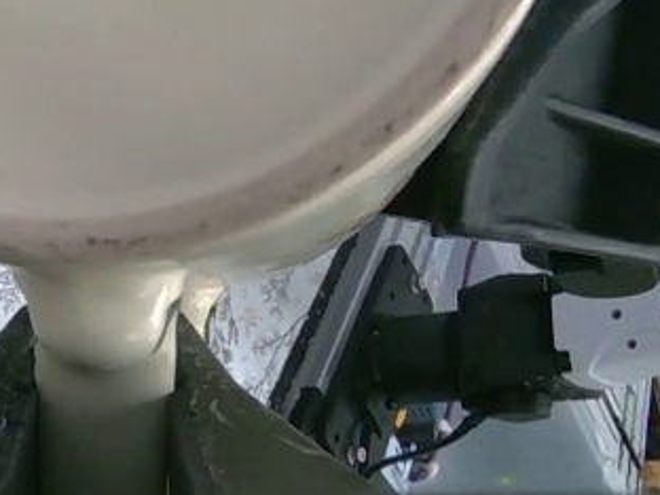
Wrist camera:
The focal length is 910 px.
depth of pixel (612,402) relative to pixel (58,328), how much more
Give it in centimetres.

105.7

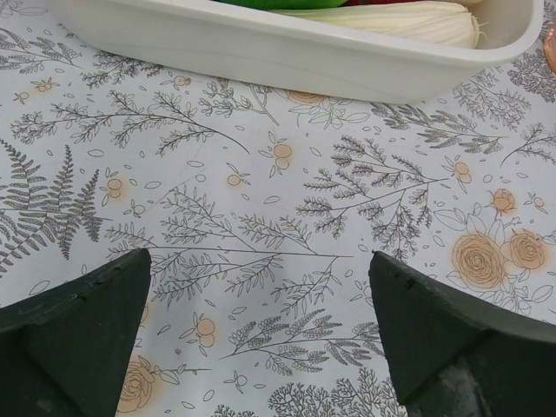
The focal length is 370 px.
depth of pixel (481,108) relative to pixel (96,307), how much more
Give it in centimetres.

21.5

